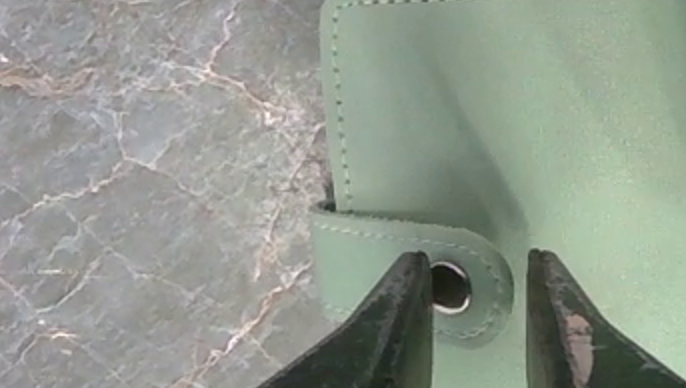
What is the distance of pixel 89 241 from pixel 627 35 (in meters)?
0.117

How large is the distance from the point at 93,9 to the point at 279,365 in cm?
8.2

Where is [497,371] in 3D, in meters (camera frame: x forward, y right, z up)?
(0.169, 0.031, -0.035)

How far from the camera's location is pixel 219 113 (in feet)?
0.583

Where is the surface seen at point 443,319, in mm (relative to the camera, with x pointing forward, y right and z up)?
(164, 19, -24)

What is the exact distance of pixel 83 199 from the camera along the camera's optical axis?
0.188 metres

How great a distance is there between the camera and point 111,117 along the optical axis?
7.15 inches

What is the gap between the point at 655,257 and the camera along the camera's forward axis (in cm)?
15.2

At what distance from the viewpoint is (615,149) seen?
0.484 feet

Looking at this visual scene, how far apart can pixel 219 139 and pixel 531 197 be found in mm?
65

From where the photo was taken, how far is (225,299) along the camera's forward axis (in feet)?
0.622

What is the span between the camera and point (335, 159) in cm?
17.1

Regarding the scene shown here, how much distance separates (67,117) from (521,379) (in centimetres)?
10.4

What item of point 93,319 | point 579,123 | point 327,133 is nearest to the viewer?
point 579,123

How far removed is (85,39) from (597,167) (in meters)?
0.102

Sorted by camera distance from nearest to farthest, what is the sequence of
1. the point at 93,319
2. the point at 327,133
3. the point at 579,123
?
1. the point at 579,123
2. the point at 327,133
3. the point at 93,319

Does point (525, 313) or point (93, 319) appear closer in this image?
point (525, 313)

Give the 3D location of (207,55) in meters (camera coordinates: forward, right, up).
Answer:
(0.175, -0.026, 0.027)

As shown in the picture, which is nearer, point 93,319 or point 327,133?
point 327,133

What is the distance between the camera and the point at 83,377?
20.0cm

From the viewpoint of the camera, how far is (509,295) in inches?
6.29

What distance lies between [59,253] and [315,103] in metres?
0.064

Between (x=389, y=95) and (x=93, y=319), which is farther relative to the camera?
(x=93, y=319)
